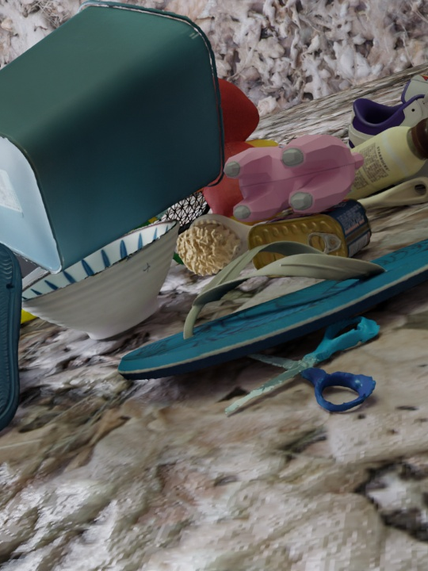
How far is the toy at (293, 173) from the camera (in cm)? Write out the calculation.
Edge pixels: (239, 188), (363, 162)
Real span ≈ 11.9 cm
Apparent span = √((363 − 239)² + (188 − 162)²) = 127 px
Focal length ≈ 730 px
Distance from the camera = focal length × real span ÷ apparent span = 730 × 11.9 ÷ 127 = 68.4 cm
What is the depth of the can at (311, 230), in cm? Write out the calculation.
Edge pixels: (253, 258), (370, 227)
Real span ≈ 11.3 cm
Apparent span = √((370 − 253)² + (258 − 227)²) = 121 px
Distance from the camera = focal length × real span ÷ apparent span = 730 × 11.3 ÷ 121 = 68.2 cm
